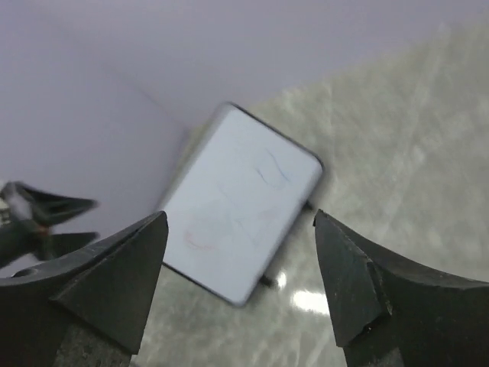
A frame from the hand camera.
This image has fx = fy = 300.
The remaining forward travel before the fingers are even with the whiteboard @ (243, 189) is 0.247 metres.
